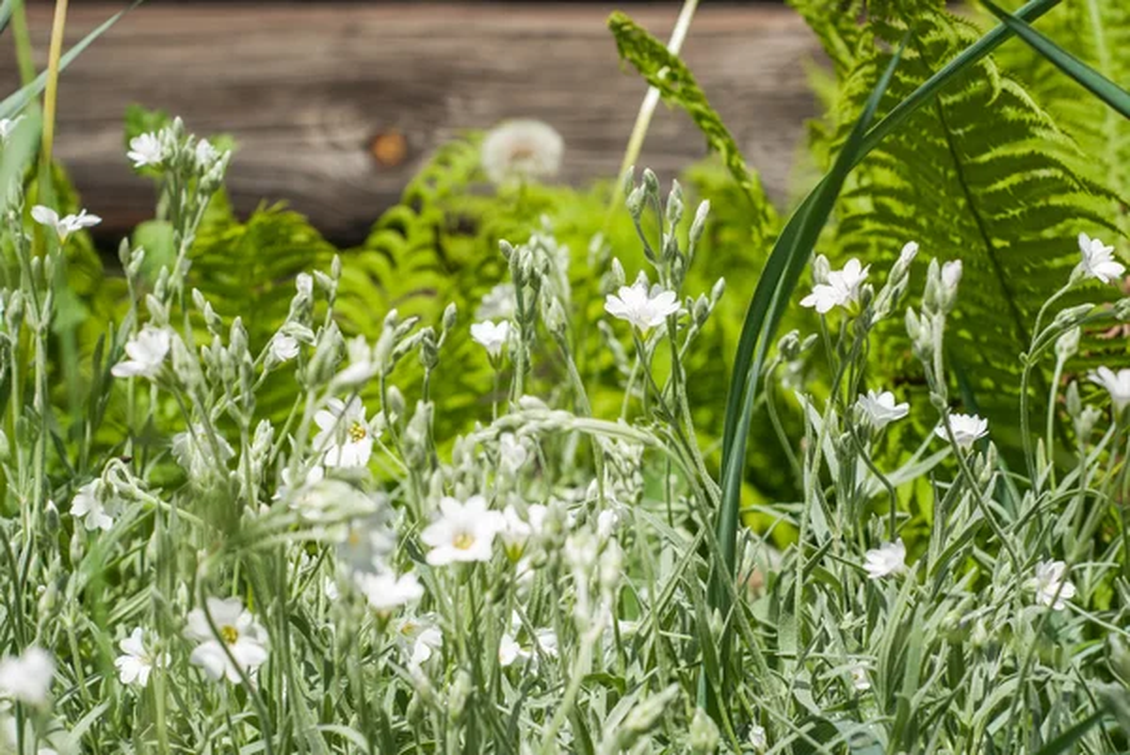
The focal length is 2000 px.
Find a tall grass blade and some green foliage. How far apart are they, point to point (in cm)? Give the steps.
Tall grass blade: pixel (767, 322), depth ≈ 52.1 cm
Green foliage: pixel (694, 106), depth ≈ 73.7 cm
Difference in the image plane ≈ 8.6 cm
Depth difference = 73.7 − 52.1 = 21.6 cm
Straight-line distance = √(difference in the image plane² + depth difference²) = √(8.6² + 21.6²) = 23.2 cm
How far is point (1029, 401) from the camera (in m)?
0.75
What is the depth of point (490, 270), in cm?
92.4
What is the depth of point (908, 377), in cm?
78.9
